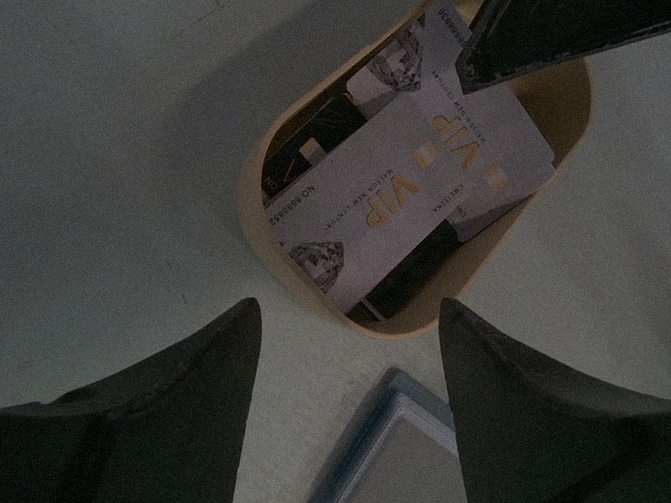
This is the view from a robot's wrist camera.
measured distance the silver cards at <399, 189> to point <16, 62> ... 15 cm
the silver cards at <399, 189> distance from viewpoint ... 19 cm
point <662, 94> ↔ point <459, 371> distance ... 33 cm
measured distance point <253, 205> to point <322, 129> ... 5 cm
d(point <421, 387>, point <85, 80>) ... 20 cm
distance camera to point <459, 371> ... 12 cm
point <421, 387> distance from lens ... 22 cm
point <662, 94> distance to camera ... 32 cm
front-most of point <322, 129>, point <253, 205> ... Point <253, 205>
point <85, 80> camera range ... 17 cm
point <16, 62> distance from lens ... 16 cm
